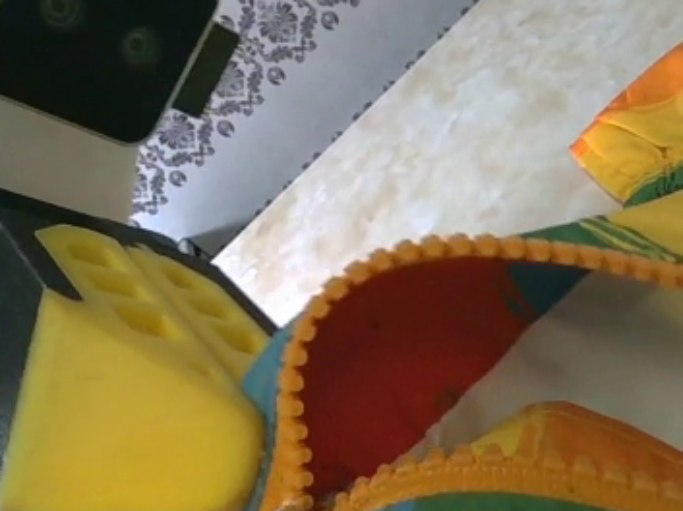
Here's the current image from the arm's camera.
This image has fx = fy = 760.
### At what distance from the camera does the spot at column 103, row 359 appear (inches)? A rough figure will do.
4 inches

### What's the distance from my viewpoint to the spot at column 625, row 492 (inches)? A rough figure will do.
3 inches

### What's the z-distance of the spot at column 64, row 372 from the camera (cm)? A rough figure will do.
11 centimeters

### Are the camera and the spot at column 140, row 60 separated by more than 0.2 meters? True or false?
false

